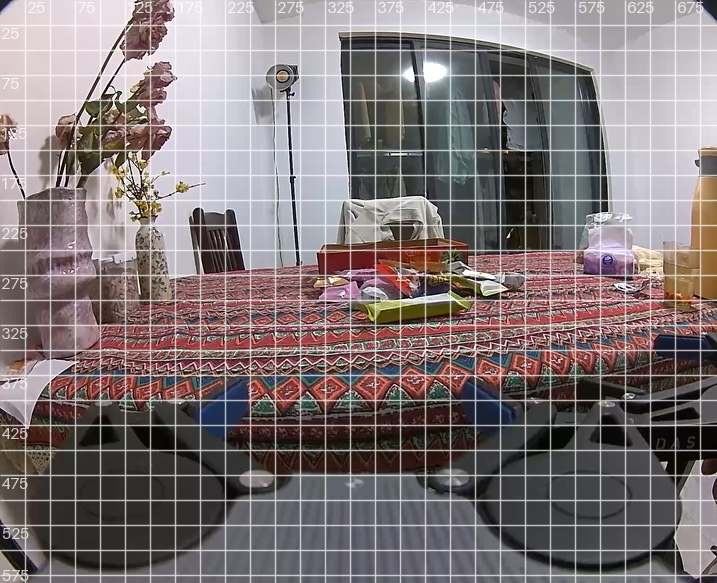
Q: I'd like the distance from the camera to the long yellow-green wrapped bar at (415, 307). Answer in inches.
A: 17.0
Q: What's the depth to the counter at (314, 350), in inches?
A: 14.0
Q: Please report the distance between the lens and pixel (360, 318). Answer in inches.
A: 18.2
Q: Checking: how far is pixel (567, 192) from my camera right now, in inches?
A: 91.5
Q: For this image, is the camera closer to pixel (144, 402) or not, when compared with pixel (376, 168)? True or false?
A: True.
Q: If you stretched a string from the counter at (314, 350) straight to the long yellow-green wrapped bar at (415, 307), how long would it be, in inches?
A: 5.9
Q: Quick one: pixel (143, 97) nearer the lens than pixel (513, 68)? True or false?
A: True.
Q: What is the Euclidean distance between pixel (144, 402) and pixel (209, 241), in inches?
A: 38.0
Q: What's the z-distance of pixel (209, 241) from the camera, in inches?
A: 43.6
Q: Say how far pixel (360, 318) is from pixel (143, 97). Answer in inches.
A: 24.4
